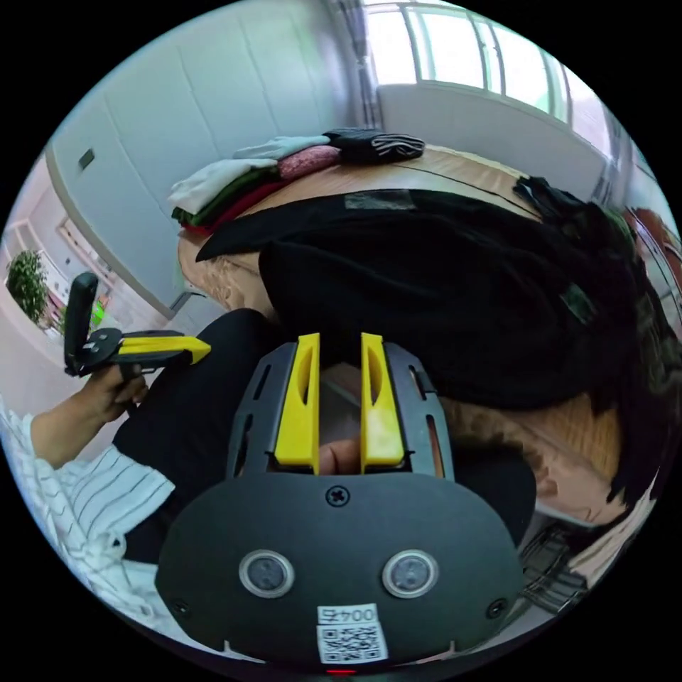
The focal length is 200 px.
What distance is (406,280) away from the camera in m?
0.345

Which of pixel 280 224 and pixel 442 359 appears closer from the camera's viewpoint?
pixel 442 359

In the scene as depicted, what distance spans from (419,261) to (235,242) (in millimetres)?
539

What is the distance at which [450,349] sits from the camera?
0.273m

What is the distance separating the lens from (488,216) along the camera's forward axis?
40.2 centimetres

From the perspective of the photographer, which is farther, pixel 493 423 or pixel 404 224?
pixel 404 224

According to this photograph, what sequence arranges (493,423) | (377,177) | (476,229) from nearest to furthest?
1. (493,423)
2. (476,229)
3. (377,177)

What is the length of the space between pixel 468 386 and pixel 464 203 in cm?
54.6

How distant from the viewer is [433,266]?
1.146ft

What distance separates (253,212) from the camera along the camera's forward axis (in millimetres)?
670

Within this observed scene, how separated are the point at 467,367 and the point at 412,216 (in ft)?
1.197

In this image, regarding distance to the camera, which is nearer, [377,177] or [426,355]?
[426,355]

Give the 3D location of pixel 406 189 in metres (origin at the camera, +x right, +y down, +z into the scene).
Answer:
(0.194, -0.485, 0.483)

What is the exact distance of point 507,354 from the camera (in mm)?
247

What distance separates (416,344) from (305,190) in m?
0.799

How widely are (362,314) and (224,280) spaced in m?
0.483

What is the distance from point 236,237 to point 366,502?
72.7 centimetres

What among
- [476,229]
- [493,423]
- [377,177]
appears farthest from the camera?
[377,177]

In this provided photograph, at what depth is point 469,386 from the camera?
0.248m

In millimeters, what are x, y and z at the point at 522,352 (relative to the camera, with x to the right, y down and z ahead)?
(286, 8, 240)

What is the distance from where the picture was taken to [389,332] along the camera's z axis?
0.299 m

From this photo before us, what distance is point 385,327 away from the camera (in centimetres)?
30.4

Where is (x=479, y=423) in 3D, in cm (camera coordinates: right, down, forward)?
(20.4, 11.4, 24.3)
